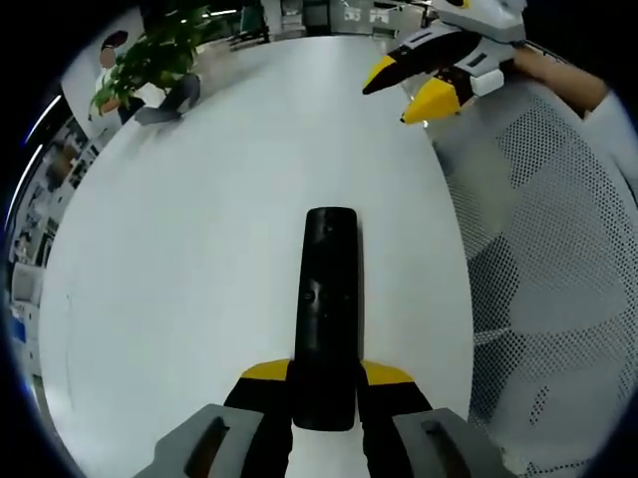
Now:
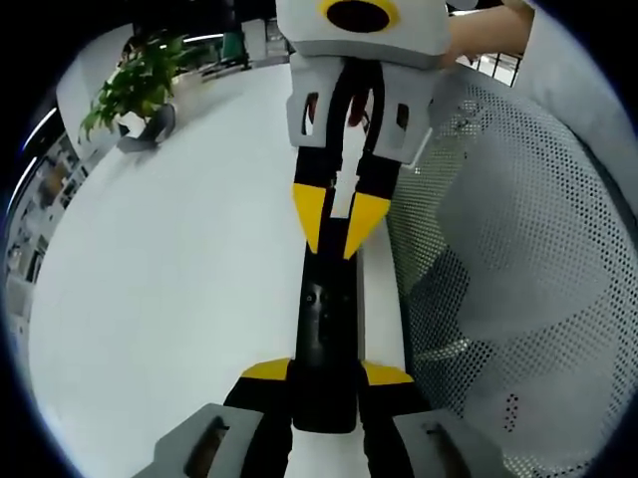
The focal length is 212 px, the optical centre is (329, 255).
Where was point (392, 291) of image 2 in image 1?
[463, 287]
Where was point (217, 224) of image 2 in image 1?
[272, 204]
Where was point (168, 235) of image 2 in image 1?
[208, 214]
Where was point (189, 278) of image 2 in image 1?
[242, 267]
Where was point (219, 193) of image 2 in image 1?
[269, 168]
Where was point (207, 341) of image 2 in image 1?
[272, 341]
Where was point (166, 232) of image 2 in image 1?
[205, 211]
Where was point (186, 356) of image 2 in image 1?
[245, 358]
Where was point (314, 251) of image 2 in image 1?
moved
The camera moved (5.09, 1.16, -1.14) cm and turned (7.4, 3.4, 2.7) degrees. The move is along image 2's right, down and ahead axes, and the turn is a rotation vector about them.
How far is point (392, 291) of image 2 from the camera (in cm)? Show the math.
Match in image 1: (463, 287)
Lens distortion: too large to triangulate
Estimated depth ≈ 15.6 cm
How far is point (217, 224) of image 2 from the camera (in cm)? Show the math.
Match in image 1: (272, 204)
Lens distortion: too large to triangulate
Estimated depth ≈ 19.2 cm
